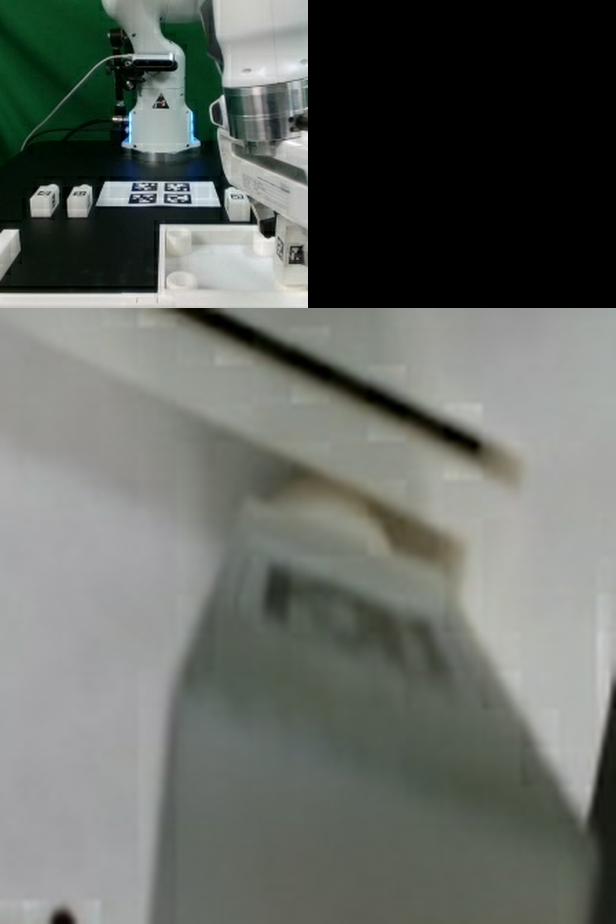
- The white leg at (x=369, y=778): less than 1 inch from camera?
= no
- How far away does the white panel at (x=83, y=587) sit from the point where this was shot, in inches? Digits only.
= 5.7
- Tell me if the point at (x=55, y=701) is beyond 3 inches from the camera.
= yes
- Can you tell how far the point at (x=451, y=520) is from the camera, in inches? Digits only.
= 4.7
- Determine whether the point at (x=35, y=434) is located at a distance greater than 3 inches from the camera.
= yes
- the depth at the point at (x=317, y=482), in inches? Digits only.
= 5.2
